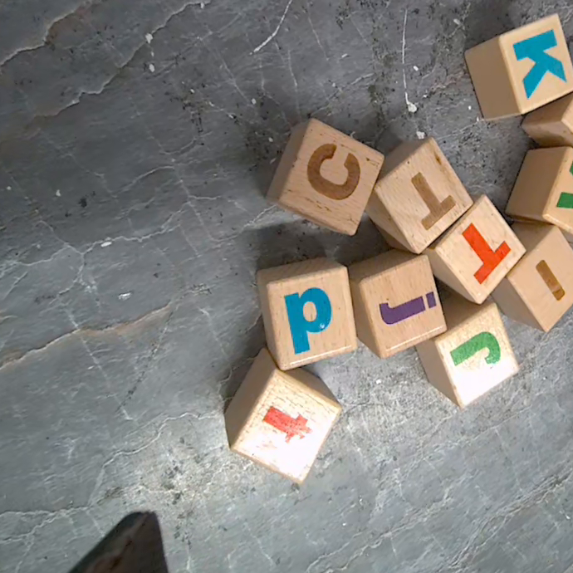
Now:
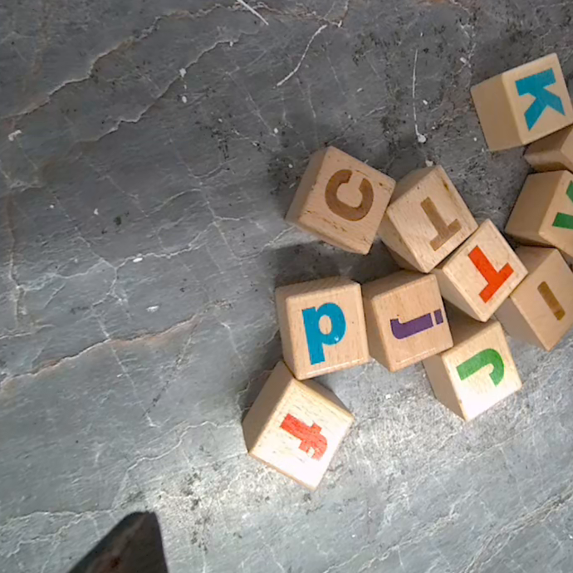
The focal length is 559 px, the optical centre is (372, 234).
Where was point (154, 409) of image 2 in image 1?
[129, 402]
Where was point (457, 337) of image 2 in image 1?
[451, 320]
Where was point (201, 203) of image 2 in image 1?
[174, 182]
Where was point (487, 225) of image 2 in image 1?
[483, 201]
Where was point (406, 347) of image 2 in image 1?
[397, 332]
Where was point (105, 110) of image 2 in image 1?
[64, 80]
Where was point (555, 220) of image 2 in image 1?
[559, 200]
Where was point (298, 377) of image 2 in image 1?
[282, 367]
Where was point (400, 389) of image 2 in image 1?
[391, 373]
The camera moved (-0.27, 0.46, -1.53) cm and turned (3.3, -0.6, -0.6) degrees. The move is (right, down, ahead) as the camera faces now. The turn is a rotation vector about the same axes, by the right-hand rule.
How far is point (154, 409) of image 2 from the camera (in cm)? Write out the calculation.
Match in image 1: (129, 402)
Lens distortion: small, but non-square pixels can throw off triangulation
Estimated depth ~ 21.8 cm
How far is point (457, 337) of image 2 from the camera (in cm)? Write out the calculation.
Match in image 1: (451, 320)
Lens distortion: small, but non-square pixels can throw off triangulation
Estimated depth ~ 23.3 cm
